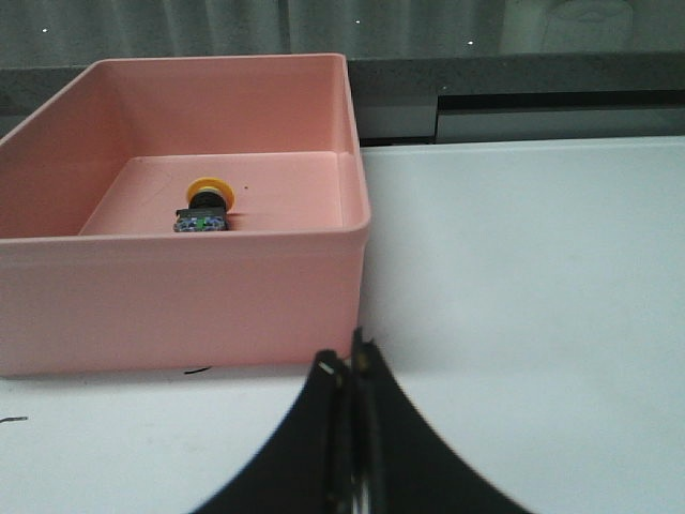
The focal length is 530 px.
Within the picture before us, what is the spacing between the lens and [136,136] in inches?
21.56

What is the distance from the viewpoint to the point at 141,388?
31.0 centimetres

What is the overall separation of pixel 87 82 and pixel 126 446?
33.8 cm

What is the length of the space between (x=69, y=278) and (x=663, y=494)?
309mm

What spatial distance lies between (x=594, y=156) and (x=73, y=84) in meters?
0.50

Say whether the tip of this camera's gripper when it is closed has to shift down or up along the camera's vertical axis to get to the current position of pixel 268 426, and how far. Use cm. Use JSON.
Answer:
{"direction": "down", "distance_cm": 6.7}

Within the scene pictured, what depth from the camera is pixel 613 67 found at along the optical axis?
541mm

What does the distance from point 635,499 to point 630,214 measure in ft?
0.92

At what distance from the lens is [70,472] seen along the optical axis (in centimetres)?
26.7

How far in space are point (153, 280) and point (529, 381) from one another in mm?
219

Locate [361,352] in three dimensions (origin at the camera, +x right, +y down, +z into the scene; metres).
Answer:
(0.005, 0.023, 0.110)

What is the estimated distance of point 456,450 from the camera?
27.4 centimetres

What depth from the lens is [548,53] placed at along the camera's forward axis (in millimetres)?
541

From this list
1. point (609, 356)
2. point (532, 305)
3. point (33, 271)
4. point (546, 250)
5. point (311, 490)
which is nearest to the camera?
point (311, 490)

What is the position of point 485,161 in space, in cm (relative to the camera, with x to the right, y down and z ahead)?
(15.2, -8.7, 54.9)

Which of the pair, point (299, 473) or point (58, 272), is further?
point (58, 272)

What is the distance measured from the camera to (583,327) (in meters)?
0.35

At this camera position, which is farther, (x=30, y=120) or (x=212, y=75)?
(x=212, y=75)

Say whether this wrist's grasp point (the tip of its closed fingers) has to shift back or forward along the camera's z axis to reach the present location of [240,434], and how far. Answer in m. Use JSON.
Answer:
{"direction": "forward", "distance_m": 0.167}

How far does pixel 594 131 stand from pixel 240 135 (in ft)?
1.28

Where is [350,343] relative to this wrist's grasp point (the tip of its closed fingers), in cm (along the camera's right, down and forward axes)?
(0.4, 2.6, 19.4)

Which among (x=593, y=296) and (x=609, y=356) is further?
(x=593, y=296)

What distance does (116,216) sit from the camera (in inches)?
18.23

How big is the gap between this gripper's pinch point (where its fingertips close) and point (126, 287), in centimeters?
19.5

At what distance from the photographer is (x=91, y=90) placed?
48.4 cm

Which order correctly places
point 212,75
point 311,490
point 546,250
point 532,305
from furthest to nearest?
point 212,75 → point 546,250 → point 532,305 → point 311,490

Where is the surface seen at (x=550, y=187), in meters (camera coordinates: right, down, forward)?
(0.200, -0.054, 0.501)
